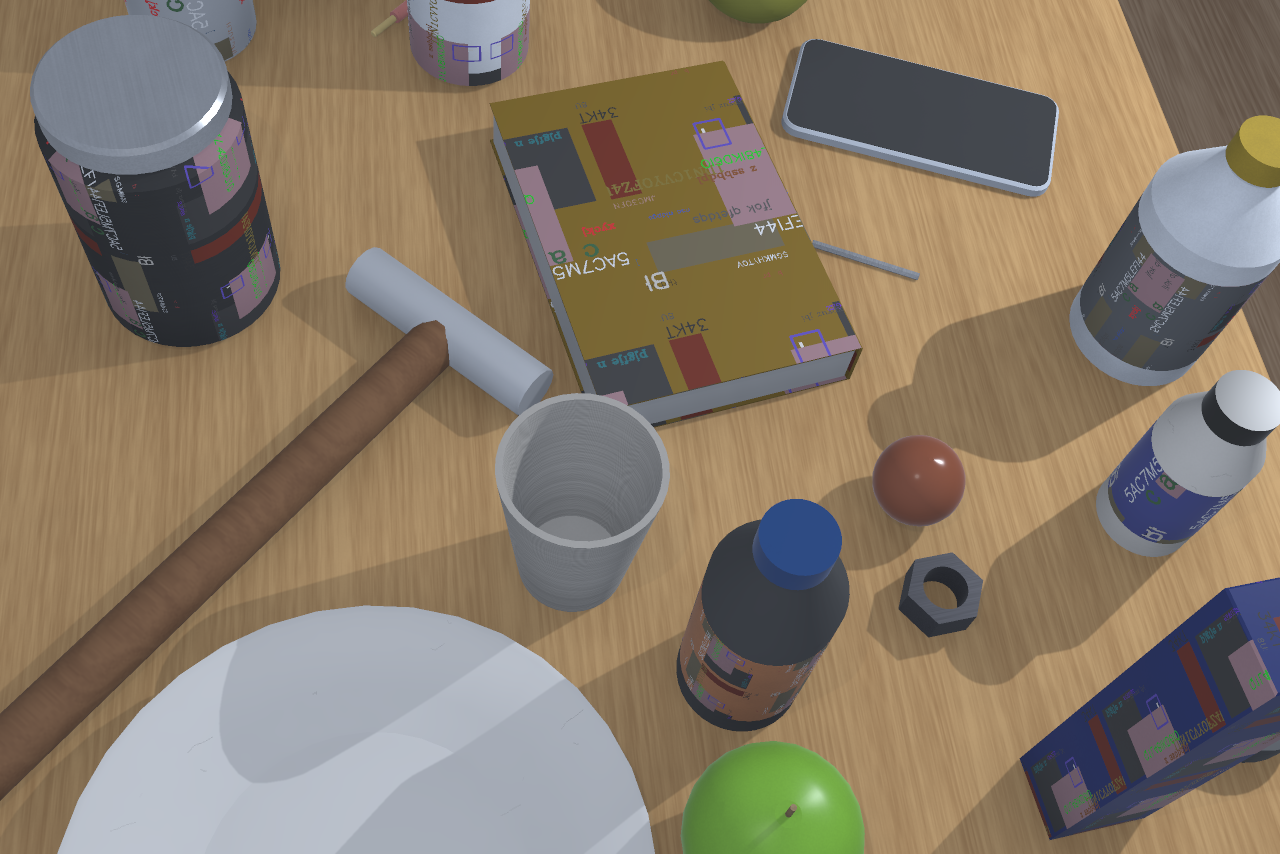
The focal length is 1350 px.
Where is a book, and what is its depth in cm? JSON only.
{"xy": [670, 245], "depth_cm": 67.6}
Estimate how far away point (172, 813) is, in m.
0.537
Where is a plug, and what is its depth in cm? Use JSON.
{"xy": [393, 18], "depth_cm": 76.8}
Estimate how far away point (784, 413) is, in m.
0.668
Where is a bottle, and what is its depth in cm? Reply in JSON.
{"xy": [1184, 259], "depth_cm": 61.5}
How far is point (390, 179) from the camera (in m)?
0.717
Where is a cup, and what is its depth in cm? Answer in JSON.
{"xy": [579, 495], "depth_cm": 61.1}
